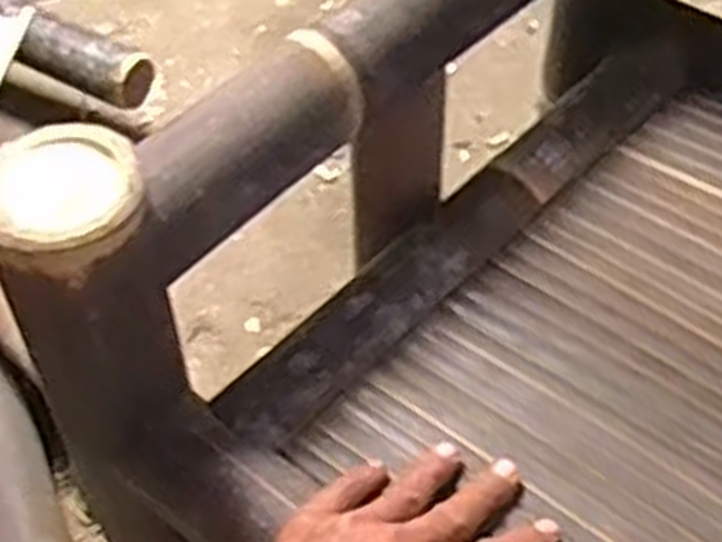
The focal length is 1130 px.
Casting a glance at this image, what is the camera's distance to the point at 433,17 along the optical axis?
2.127 ft

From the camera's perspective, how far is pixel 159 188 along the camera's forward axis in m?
0.547

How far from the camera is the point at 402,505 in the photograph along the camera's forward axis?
1.814ft

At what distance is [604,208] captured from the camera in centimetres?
71.7

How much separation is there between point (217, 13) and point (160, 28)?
0.082 metres

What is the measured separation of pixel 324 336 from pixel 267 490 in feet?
0.368

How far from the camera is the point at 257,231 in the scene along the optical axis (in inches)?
46.41

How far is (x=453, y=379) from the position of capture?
637mm

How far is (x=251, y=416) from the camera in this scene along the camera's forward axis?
61.3 cm

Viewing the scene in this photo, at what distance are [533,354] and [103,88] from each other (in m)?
0.730

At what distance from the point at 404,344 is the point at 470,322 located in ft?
0.133

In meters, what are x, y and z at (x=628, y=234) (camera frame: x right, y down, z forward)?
(0.161, -0.020, 0.707)

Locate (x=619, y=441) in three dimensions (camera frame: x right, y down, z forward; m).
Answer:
(0.141, 0.094, 0.625)

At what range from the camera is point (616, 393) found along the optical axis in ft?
2.112

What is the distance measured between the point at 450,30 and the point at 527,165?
11.7 centimetres

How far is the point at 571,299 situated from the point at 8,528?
0.484 meters

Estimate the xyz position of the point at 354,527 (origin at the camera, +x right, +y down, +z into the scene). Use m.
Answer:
(-0.003, 0.120, 0.523)

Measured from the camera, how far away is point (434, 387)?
0.634 metres
